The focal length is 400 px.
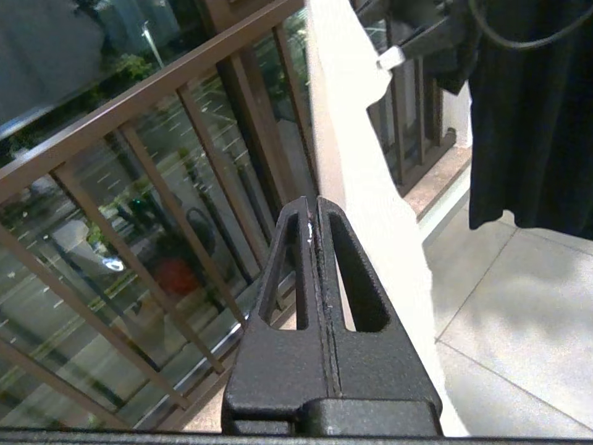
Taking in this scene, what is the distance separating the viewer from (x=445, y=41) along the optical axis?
0.419 m

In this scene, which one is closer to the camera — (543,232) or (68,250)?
(68,250)

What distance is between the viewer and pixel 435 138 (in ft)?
4.925

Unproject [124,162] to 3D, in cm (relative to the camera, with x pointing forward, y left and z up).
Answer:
(71.9, 31.5, 10.9)

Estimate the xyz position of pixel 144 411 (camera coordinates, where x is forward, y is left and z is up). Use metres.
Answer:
(0.960, 0.375, -0.464)

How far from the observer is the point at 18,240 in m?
0.629

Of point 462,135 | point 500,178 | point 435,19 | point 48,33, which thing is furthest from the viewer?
point 462,135

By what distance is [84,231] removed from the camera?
70.9 centimetres

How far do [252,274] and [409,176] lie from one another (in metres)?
0.703

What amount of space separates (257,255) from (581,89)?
0.760 m

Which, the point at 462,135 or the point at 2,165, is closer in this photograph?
the point at 2,165

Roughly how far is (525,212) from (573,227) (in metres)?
0.097

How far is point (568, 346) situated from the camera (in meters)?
1.232

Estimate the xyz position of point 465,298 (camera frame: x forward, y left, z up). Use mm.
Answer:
(1425, -585, -264)

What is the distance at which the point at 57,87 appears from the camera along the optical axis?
2.033ft

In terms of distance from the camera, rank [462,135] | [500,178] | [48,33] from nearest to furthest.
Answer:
[48,33] → [500,178] → [462,135]

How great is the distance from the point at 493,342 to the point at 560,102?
0.813 meters

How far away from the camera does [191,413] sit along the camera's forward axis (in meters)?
1.017

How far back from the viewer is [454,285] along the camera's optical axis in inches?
57.88

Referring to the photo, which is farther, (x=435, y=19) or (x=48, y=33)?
(x=48, y=33)

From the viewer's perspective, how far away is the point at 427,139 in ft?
4.827

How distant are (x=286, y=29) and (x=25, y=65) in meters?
0.506

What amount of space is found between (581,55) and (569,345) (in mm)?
908
